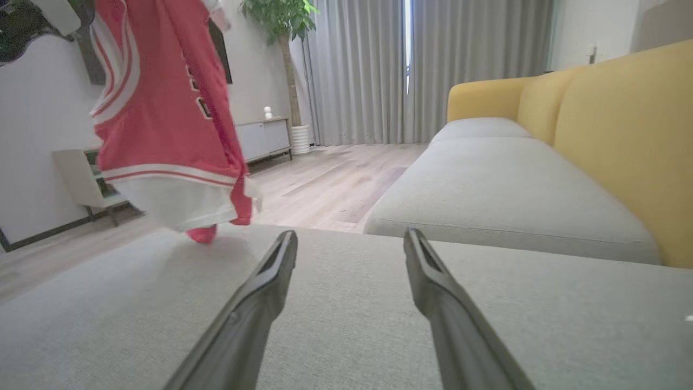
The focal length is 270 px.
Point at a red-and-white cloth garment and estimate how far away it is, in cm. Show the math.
Location: (163, 108)
Endpoints: (95, 131), (230, 107)
Size in pixels = √((230 − 95)² + (131 − 107)²) = 137 px
Real size ≈ 15.9 cm
Distance from the camera = focal length × real size ÷ size in pixels = 270 × 15.9 ÷ 137 = 31.3 cm
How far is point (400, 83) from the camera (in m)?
3.392
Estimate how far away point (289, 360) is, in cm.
22.8
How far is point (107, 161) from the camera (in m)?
0.311
